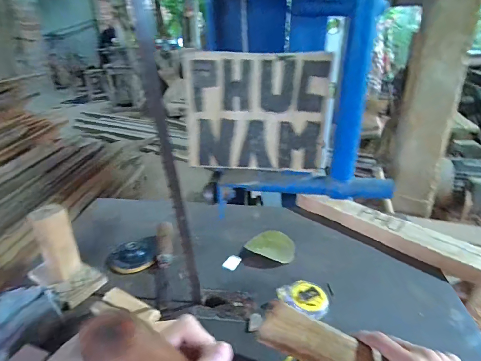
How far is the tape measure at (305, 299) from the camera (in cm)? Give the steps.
Opposite edges: (277, 288), (327, 312)
Actual size ≈ 9.1 cm
Size in pixels = √((327 - 277)² + (312 - 288)²) = 55 px
Focal length ≈ 320 px
Distance = focal length · actual size / size in pixels = 320 · 9.1 / 55 = 52.9 cm
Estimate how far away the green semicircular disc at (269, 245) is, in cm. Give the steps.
Opposite edges: (248, 241), (294, 258)
Actual size ≈ 10.3 cm
Size in pixels = √((294 - 248)² + (258 - 241)²) = 49 px
Distance = focal length · actual size / size in pixels = 320 · 10.3 / 49 = 67.3 cm
